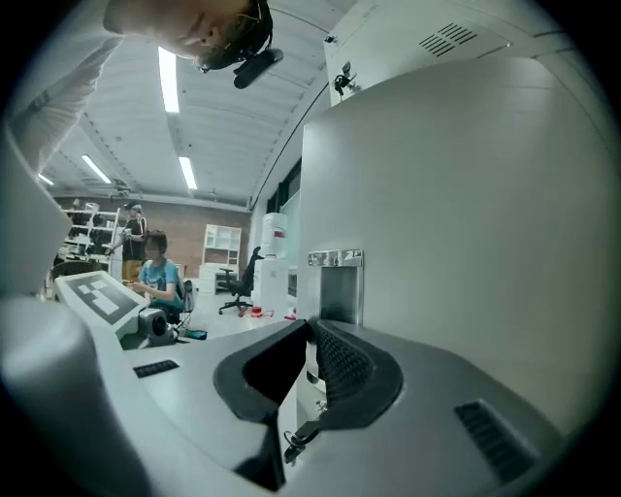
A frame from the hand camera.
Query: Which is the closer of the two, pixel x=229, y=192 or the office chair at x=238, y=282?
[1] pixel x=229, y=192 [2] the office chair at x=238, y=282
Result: [2]
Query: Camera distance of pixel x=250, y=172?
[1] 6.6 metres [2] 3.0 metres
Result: [2]
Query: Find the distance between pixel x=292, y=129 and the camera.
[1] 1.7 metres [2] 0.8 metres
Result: [1]
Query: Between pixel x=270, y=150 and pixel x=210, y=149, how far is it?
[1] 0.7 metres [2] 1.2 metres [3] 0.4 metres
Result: [2]
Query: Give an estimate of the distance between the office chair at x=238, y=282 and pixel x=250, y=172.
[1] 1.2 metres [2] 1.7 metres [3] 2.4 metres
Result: [3]
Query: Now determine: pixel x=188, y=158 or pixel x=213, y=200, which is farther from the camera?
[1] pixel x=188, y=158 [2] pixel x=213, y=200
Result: [2]
